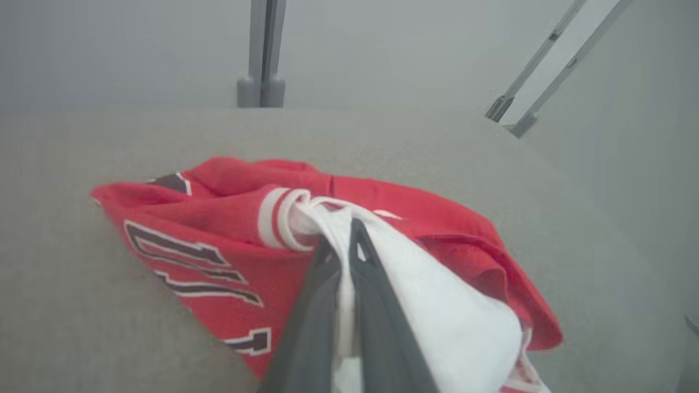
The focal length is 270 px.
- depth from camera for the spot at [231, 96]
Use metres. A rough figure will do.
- 0.61 m
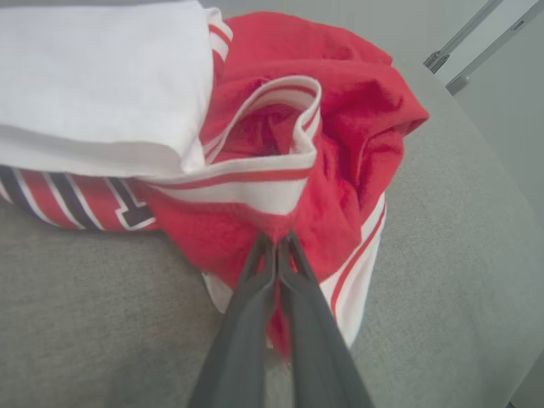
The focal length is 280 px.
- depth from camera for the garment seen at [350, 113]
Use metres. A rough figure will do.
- 0.15 m
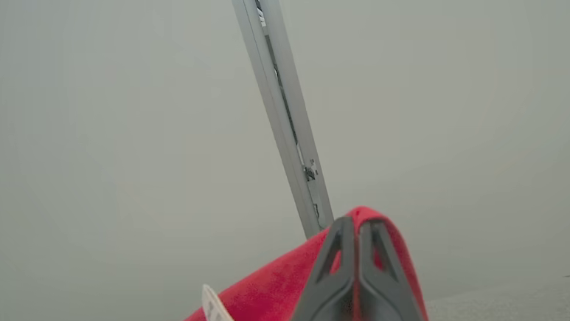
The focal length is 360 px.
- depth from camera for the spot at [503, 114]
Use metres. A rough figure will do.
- 0.65 m
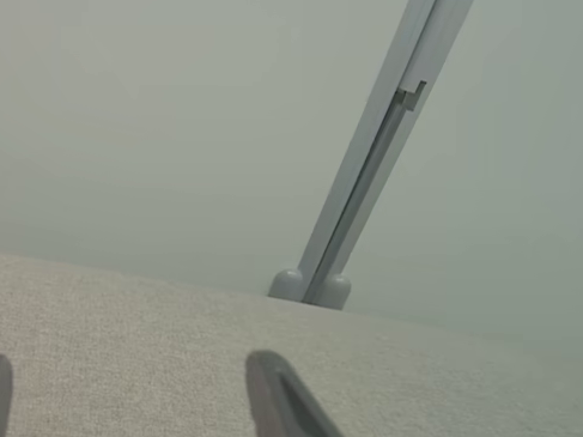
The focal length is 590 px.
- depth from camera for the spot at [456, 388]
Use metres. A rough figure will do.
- 0.40 m
